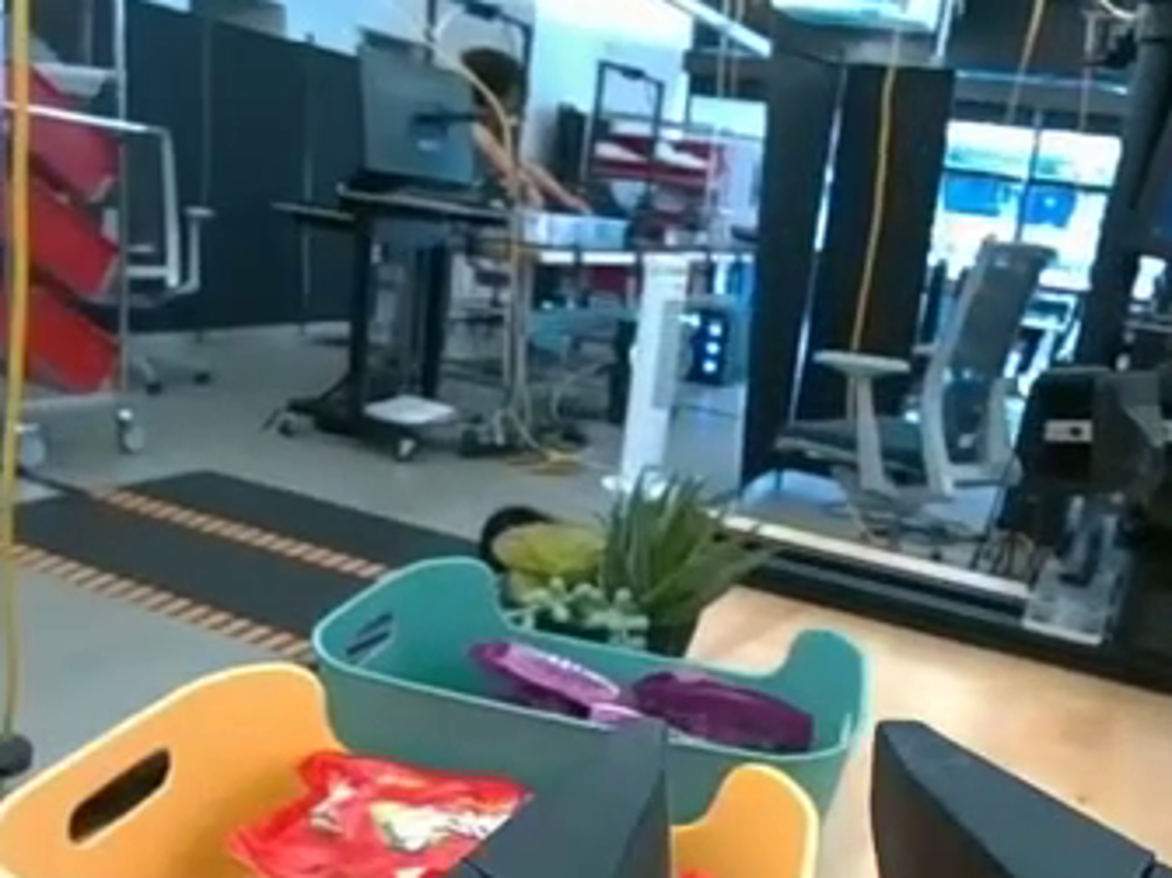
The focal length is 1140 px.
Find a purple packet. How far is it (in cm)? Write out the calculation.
Pixel: (729, 715)
Edge pixels: (635, 687), (812, 740)
Apparent span = √((812 - 635)² + (740 - 687)²) = 185 px
Physical span ≈ 7.4 cm
Distance from the camera = focal length · physical span / apparent span = 1140 · 7.4 / 185 = 45.6 cm
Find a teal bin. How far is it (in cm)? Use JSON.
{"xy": [418, 711], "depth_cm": 38.4}
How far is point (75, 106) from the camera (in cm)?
363.7
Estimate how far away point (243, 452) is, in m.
3.76
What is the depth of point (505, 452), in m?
4.20
